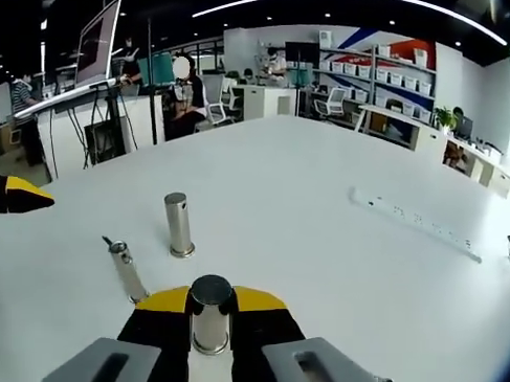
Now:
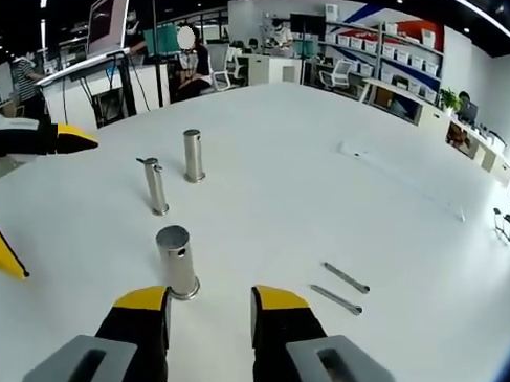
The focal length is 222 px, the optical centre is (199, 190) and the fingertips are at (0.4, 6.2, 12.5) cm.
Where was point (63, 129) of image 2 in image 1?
[15, 183]
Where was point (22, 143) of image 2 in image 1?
out of view
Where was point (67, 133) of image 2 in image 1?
[18, 188]
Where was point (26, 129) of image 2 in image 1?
out of view
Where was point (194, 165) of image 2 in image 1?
[179, 238]
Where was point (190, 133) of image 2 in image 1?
[173, 200]
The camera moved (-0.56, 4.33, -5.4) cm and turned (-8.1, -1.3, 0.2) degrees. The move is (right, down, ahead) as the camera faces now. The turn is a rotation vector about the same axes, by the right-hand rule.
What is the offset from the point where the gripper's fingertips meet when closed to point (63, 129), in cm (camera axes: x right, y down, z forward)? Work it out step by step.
Same point in image 1: (15, 183)
Lens distortion: too large to triangulate
Depth ≈ 19.0 cm
Right of the camera ≈ -13.9 cm
Down from the camera ≈ -6.2 cm
From the fingertips = (right, down, depth) − fingertips = (-13.9, -6.2, 19.0) − (0.4, 6.2, 12.5) = (-14.3, -12.4, 6.5) cm
If I closed now, would that point be between the fingertips? no
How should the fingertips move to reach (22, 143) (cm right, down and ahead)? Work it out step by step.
Same point in image 1: out of view, so can't triangulate
Depth ≈ 16.4 cm
Right of the camera ≈ -17.4 cm
Down from the camera ≈ -4.6 cm
From the fingertips = (right, down, depth) − fingertips = (-17.4, -4.6, 16.4) − (0.4, 6.2, 12.5) = (-17.8, -10.8, 3.9) cm
If I closed now, would that point be between the fingertips? no
